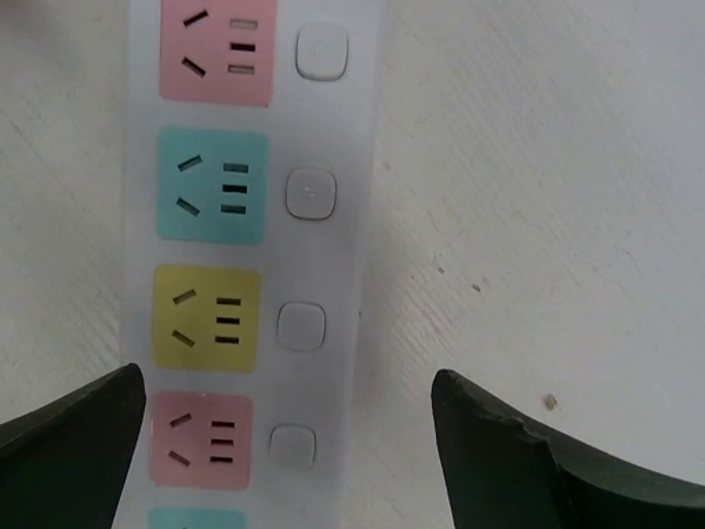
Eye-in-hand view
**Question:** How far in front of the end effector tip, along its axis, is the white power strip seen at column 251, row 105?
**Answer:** 0.072 m

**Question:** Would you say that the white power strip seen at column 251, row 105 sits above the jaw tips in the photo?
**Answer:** yes

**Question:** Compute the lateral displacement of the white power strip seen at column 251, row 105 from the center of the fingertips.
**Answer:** 0.012 m left

